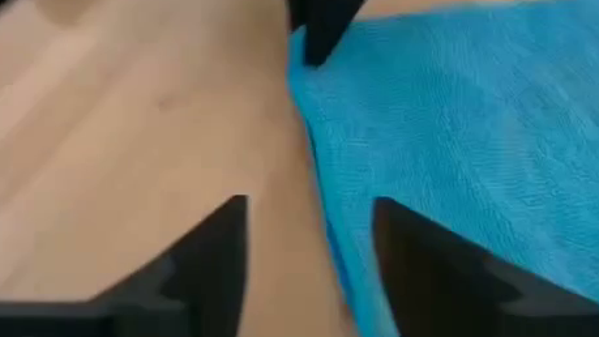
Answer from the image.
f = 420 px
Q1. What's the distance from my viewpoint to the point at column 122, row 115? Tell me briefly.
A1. The point at column 122, row 115 appears at a camera distance of 19.4 cm.

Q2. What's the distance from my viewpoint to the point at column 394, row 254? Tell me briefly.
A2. The point at column 394, row 254 appears at a camera distance of 8.4 cm.

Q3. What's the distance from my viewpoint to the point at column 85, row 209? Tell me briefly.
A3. The point at column 85, row 209 appears at a camera distance of 17.2 cm.

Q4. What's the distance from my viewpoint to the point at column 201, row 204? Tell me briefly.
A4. The point at column 201, row 204 appears at a camera distance of 17.6 cm.

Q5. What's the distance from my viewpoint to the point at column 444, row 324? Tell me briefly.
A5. The point at column 444, row 324 appears at a camera distance of 6.8 cm.

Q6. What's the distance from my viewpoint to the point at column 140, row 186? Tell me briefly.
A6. The point at column 140, row 186 appears at a camera distance of 17.9 cm.

